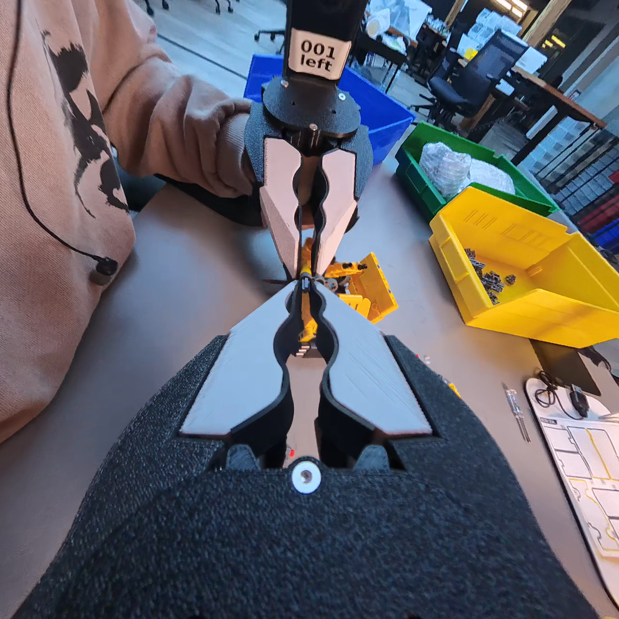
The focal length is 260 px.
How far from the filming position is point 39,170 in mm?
150

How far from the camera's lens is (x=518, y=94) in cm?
292.8

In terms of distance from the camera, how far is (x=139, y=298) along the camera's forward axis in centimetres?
23.2

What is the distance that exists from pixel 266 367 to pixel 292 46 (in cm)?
21.5

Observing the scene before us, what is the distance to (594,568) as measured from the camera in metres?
0.241

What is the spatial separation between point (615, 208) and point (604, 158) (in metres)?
0.868

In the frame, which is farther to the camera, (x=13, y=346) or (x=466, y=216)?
(x=466, y=216)

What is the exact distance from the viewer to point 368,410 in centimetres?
6.9

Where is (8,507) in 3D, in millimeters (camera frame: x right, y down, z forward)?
(-164, 108, 141)

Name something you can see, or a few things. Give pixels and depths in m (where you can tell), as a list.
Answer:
- blue bin (378, 110): 0.569 m
- green bin (469, 167)

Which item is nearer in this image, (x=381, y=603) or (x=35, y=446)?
(x=381, y=603)

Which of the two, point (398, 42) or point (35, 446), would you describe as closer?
point (35, 446)

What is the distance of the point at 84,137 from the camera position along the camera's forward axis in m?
0.191

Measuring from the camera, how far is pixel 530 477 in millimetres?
273

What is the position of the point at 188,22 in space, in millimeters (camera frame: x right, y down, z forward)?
(-1233, -2921, 2645)

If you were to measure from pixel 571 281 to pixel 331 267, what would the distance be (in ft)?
1.724

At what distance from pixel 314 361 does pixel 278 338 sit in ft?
0.560

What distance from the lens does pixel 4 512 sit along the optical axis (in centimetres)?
14.0
